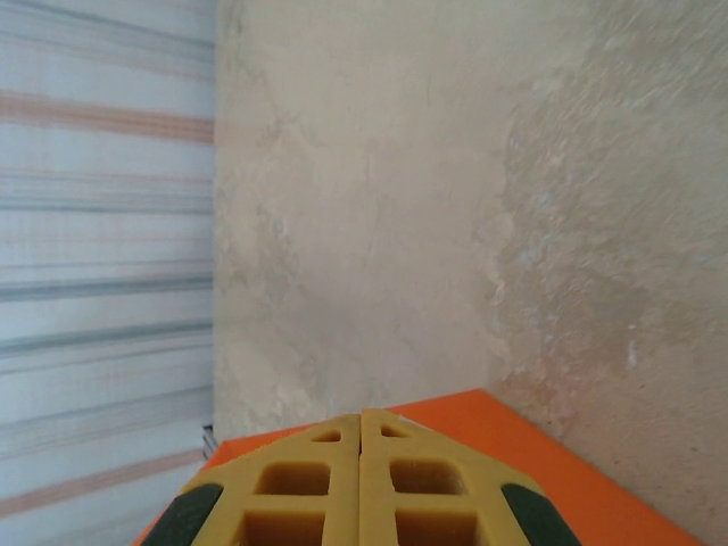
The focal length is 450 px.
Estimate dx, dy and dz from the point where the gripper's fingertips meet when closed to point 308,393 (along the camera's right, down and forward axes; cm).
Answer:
(-5.0, 8.2, 32.9)

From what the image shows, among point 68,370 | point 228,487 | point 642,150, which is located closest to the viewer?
point 228,487

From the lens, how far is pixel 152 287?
0.652 meters

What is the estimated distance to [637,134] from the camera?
0.179 meters

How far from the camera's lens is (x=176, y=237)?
2.151ft

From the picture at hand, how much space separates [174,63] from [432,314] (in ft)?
1.773

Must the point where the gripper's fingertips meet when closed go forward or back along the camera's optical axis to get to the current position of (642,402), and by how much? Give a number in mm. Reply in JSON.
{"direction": "forward", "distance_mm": 89}

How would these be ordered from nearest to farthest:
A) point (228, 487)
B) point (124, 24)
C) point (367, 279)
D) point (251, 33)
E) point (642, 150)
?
point (228, 487) → point (642, 150) → point (367, 279) → point (251, 33) → point (124, 24)

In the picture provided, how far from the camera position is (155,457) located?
0.707 metres

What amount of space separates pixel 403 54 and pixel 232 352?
1.457 ft

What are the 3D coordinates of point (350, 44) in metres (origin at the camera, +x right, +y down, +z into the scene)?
(-0.008, -0.171, 0.338)

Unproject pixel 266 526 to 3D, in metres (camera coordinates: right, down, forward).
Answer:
(-0.013, 0.035, 0.061)

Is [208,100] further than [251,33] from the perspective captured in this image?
Yes

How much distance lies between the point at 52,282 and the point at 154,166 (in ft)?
0.660

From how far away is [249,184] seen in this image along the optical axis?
1.695 ft

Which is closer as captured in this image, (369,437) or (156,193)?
(369,437)

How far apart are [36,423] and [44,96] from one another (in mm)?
428

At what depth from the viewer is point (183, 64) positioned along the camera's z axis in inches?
24.13

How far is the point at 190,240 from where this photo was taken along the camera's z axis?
0.668 metres

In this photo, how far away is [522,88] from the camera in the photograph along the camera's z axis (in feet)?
0.725

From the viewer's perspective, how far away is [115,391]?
2.140 ft

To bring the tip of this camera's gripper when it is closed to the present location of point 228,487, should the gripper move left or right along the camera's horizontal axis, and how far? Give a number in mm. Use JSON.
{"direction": "left", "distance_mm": 20}

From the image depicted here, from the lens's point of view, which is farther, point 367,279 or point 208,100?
point 208,100

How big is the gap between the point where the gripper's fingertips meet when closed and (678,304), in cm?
14.5

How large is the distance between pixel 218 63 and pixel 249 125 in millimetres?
144

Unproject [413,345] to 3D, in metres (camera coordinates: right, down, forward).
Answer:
(0.035, 0.050, 0.298)

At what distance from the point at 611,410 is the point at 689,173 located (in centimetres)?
10.2
